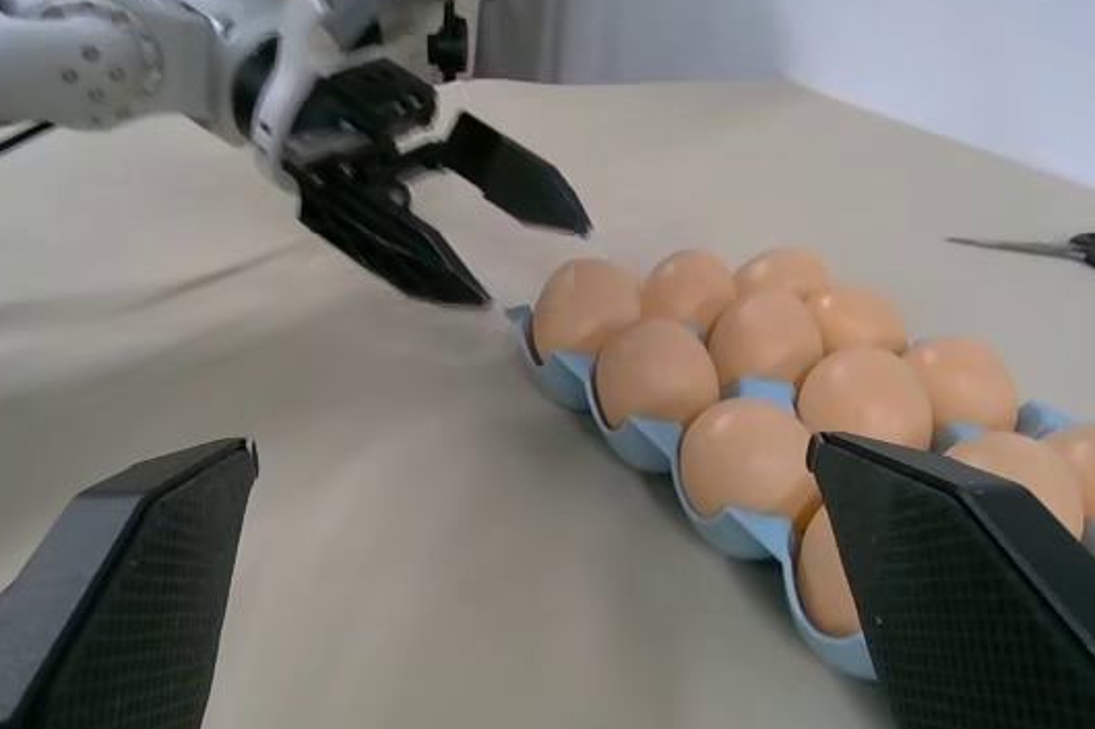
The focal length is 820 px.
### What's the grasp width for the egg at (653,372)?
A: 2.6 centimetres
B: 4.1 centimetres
B

